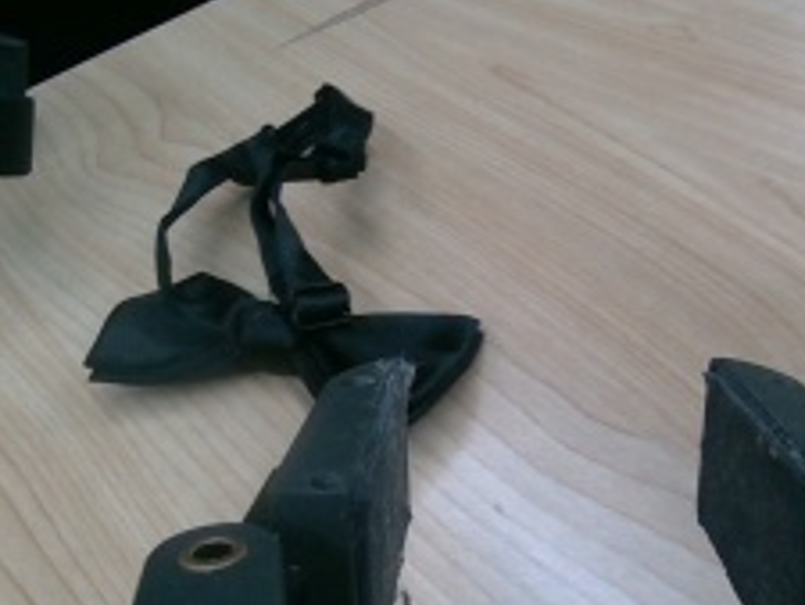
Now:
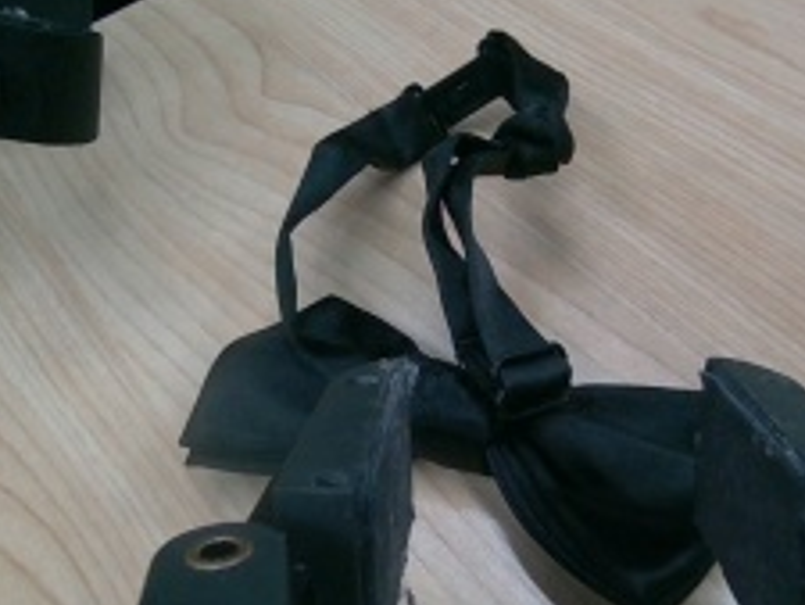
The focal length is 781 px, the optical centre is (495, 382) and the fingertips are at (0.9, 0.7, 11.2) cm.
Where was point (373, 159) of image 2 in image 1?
[233, 176]
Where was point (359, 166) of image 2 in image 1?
[219, 180]
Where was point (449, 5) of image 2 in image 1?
[308, 68]
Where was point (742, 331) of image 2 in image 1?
[486, 280]
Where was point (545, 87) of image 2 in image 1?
[351, 120]
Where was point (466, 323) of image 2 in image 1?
[275, 272]
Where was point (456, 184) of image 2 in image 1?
[274, 183]
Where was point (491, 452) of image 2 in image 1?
[296, 356]
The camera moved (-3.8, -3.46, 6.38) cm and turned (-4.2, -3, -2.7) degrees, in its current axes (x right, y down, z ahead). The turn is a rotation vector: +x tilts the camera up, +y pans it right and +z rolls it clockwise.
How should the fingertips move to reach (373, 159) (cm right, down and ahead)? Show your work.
Match in image 1: (233, 176)
Lens distortion: small
With the camera's turn undone = (233, 176) rotated by (4.2, 3, 2.7) degrees = (284, 106)
Shift in x = 284 - 373 = -89 px
Pixels from centre = 284 - 495 = -211 px
Depth = (focal length × move right - pixels from centre × move ahead) / shift = (781 × (-3.8) - (-211) × 6.38) / (-89) = (-2967.8 - (-1346.18)) / (-89) = -1621.62 / (-89) = 18.2 cm
Right of the camera = (x - centre x) × depth / focal length = (373 - 495) × 18.2 / 781 = -2.8 cm
Down from the camera = (y - centre y) × depth / focal length = (159 - 382) × 18.2 / 781 = -5.2 cm
Offset = (right, down, depth) - fingertips = (-2.8, -5.2, 18.2) - (0.9, 0.7, 11.2) = (-3.7, -5.9, 7.0) cm
Between the fingers? no
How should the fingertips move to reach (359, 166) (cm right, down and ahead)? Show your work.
Match in image 1: (219, 180)
Lens distortion: small
With the camera's turn undone = (219, 180) rotated by (4.2, 3, 2.7) degrees = (270, 110)
Shift in x = 270 - 359 = -89 px
Pixels from centre = 270 - 495 = -225 px
Depth = (focal length × move right - pixels from centre × move ahead) / shift = (781 × (-3.8) - (-225) × 6.38) / (-89) = (-2967.8 - (-1435.5)) / (-89) = -1532.3 / (-89) = 17.2 cm
Right of the camera = (x - centre x) × depth / focal length = (359 - 495) × 17.2 / 781 = -3.0 cm
Down from the camera = (y - centre y) × depth / focal length = (166 - 382) × 17.2 / 781 = -4.8 cm
Offset = (right, down, depth) - fingertips = (-3.0, -4.8, 17.2) - (0.9, 0.7, 11.2) = (-3.9, -5.5, 6.0) cm
Between the fingers? no
